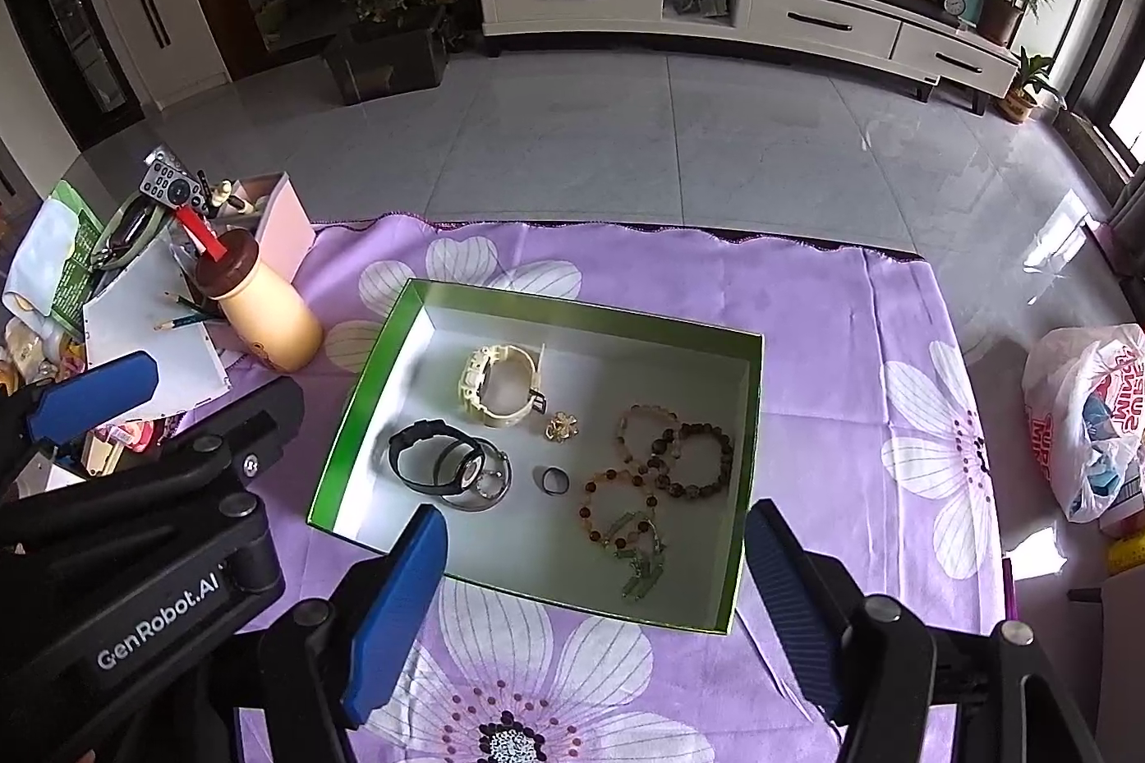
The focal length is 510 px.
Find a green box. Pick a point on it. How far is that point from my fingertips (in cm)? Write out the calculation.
Where the fingertips would meet: pixel (603, 519), depth ≈ 12.9 cm
Green box: pixel (604, 361), depth ≈ 41.4 cm
Forward = object depth - fingertip depth = 41.4 - 12.9 = 28.5 cm
Right of the fingertips ≈ 0.3 cm
Down from the fingertips ≈ -5.1 cm
Distance = sqrt(forward^2 + right^2 + down^2) = sqrt(28.5^2 + 0.3^2 + (-5.1)^2) = 29.0 cm
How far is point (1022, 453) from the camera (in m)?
0.795
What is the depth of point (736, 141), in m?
1.229
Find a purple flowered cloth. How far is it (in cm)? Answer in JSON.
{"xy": [669, 762], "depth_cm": 27.1}
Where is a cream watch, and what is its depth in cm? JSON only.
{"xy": [481, 361], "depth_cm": 37.4}
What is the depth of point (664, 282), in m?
0.457
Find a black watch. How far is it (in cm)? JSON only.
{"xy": [426, 428], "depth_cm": 36.5}
